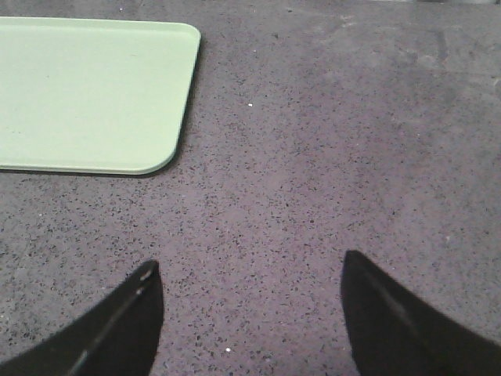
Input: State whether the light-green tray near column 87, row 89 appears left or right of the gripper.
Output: left
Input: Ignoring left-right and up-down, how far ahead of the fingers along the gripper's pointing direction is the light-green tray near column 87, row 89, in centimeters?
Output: roughly 35cm
